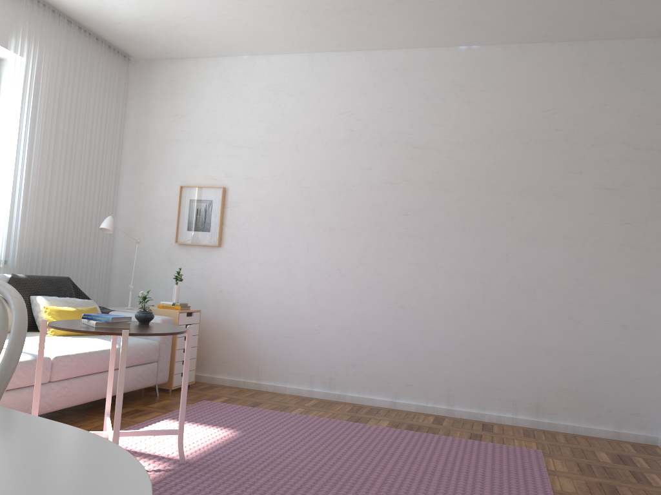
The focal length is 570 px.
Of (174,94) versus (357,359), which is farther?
(174,94)

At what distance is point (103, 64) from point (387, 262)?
3001 mm

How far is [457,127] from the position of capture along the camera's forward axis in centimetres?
452

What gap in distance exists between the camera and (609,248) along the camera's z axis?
13.6 feet

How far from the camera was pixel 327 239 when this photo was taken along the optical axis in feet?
15.6

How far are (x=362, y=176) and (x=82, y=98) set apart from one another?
2419mm

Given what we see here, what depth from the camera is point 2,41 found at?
13.3ft

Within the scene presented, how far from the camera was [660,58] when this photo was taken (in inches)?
163

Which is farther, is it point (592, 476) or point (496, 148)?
point (496, 148)

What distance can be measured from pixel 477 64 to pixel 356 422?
2893mm

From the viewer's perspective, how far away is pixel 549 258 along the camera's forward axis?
4.27 meters

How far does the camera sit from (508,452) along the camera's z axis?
3.48 meters

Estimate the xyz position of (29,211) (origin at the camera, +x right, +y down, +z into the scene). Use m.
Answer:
(-2.26, -0.35, 4.30)

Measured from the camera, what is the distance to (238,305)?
4958 millimetres

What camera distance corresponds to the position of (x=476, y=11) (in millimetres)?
3965

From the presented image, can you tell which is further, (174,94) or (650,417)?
(174,94)

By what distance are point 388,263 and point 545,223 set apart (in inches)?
48.2

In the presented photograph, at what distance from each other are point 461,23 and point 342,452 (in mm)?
3088

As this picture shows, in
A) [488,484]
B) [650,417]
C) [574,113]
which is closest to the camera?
[488,484]

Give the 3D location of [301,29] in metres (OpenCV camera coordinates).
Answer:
(-0.22, -1.78, 4.46)

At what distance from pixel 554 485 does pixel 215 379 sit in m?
2.94

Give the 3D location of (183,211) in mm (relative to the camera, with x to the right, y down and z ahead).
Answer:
(-1313, -410, 5119)

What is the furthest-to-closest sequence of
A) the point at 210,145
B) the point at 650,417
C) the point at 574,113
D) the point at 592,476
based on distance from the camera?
the point at 210,145
the point at 574,113
the point at 650,417
the point at 592,476
